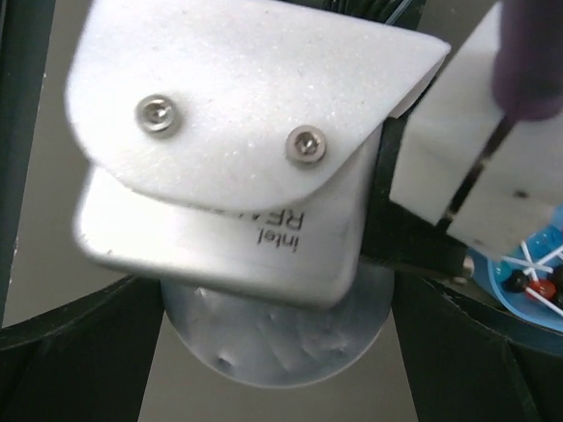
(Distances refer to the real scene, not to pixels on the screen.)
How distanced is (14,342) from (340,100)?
7.5 cm

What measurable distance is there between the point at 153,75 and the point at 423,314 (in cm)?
9.9

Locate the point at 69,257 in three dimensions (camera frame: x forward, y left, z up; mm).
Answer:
(239, 134, -30)

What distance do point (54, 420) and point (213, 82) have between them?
7.3 centimetres

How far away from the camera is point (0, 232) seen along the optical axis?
248mm

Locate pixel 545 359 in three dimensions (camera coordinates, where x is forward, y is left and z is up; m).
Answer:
(0.065, -0.047, -0.026)

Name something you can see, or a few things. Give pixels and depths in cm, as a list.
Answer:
- candies [562, 269]: 21.6 cm

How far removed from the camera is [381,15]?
0.351ft

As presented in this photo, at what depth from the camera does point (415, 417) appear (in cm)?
25.0

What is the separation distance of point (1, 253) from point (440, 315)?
0.271 m

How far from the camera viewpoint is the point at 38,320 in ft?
0.287

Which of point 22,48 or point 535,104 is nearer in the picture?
point 535,104

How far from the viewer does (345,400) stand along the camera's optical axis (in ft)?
0.819

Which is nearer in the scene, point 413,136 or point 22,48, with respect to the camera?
point 413,136

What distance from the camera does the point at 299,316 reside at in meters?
0.139

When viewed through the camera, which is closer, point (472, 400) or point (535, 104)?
point (535, 104)

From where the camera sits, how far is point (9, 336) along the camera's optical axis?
0.077 metres

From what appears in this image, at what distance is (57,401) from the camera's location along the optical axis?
0.076m
